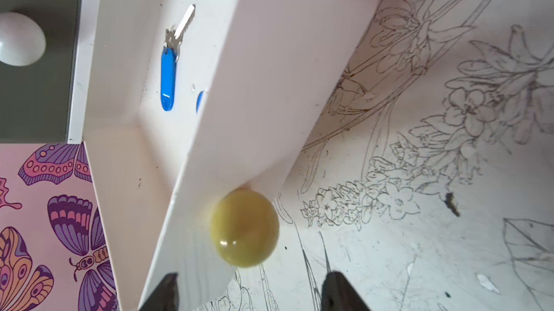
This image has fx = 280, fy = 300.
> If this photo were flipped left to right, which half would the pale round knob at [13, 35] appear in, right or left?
right
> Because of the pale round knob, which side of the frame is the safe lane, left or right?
right
